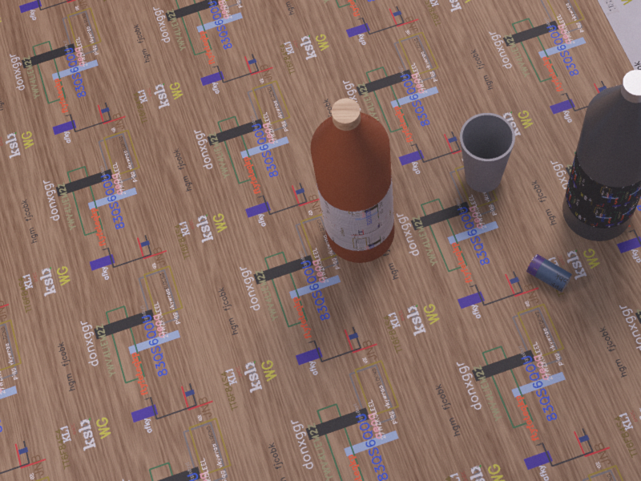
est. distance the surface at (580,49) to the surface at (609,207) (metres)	0.3
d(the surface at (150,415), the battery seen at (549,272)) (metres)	0.5
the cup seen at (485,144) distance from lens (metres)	1.5
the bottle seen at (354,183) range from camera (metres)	1.3
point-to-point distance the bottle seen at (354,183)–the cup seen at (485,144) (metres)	0.3
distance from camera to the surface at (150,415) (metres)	1.4
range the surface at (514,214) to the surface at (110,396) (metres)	0.6
